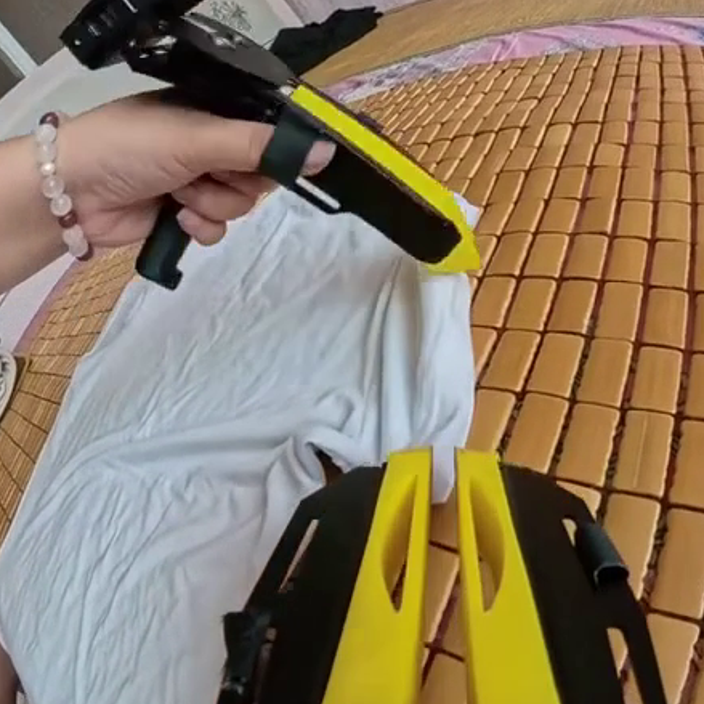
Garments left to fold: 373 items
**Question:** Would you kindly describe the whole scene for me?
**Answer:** A pale garment lies on a mat of small tan rectangular tiles, with pink patterned fabric visible along the edge. A hand at the upper left holds a black and yellow gripper over the garment, while another yellow and black gripper reaches in from the bottom. A dark piece of fabric lies in the background.

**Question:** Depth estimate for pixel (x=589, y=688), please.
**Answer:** 4.6 cm

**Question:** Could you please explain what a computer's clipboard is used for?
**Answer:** It temporarily holds copied or cut content so that it can be pasted elsewhere.

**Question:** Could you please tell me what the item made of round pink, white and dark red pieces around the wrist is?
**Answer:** A beaded bracelet

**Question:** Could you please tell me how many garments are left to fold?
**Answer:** There are 373 items left to fold.

